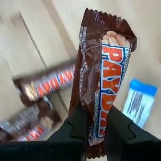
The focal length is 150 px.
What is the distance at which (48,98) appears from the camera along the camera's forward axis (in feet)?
0.625

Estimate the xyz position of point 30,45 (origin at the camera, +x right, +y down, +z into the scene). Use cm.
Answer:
(-6.6, -4.5, 20.2)

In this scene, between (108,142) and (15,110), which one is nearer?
(108,142)

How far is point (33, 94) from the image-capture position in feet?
0.593

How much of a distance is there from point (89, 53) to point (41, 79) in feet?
0.344

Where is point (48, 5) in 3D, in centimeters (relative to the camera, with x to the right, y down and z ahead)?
(-4.2, -9.9, 20.4)

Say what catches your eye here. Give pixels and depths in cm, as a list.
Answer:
- small light blue-and-white bar (139, 102): 18.1 cm
- dark brown wrapped candy bar (105, 76): 8.2 cm

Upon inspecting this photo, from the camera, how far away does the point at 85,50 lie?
0.306 feet

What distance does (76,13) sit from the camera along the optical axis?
7.97 inches

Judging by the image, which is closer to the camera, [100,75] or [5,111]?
[100,75]

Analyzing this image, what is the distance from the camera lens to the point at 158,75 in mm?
196

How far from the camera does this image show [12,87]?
0.201m

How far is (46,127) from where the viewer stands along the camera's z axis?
0.595 ft

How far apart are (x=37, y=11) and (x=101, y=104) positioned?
0.572 ft

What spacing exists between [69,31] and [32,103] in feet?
0.337

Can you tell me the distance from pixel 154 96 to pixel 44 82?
139 millimetres

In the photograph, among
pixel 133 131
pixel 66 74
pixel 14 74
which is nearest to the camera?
pixel 133 131

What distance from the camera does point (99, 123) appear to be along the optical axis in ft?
0.280
